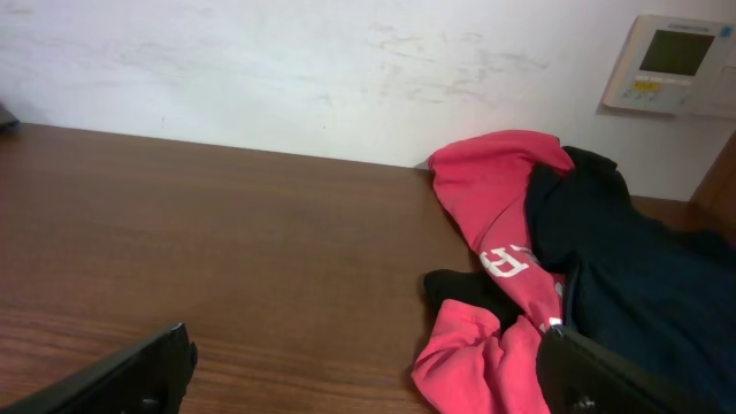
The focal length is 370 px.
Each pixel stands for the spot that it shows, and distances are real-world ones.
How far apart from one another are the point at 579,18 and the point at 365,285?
46.7cm

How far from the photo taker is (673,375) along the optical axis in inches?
9.56

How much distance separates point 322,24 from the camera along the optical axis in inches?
20.69

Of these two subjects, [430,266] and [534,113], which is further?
[534,113]

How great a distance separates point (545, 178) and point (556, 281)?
0.731ft

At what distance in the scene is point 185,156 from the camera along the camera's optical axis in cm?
56.7

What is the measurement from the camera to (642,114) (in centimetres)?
56.8

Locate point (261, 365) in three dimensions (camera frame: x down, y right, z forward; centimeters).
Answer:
(11.8, -7.6, 27.6)

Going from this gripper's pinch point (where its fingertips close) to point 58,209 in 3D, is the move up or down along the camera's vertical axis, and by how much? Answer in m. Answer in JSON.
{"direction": "up", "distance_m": 0.030}

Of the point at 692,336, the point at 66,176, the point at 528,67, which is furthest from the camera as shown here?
the point at 528,67

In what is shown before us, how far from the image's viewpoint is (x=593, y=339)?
0.27m

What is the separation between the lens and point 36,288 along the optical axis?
31.3 centimetres

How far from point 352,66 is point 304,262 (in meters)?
0.32

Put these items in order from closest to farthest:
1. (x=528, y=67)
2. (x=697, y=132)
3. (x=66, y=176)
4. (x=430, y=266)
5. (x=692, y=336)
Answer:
(x=692, y=336) < (x=430, y=266) < (x=66, y=176) < (x=528, y=67) < (x=697, y=132)

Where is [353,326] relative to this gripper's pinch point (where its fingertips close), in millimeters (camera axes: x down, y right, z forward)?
(67, -9, 222)

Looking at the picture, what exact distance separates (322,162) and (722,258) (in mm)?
531

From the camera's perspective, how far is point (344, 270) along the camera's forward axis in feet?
1.25

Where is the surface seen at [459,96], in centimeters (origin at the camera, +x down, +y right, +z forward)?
(-16.7, 14.4, 56.7)

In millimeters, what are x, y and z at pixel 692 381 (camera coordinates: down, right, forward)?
(113, 211, 239)

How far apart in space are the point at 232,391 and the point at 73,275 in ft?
0.65

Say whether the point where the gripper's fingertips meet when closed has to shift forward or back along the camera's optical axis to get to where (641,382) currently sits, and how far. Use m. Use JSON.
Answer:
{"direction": "back", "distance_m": 0.031}

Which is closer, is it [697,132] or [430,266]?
[430,266]

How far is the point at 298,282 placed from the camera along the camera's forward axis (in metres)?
0.36

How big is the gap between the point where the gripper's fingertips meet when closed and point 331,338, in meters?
0.22

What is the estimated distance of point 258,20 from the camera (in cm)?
52.7

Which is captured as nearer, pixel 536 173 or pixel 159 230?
pixel 159 230

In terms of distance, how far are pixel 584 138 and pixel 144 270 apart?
63.2cm
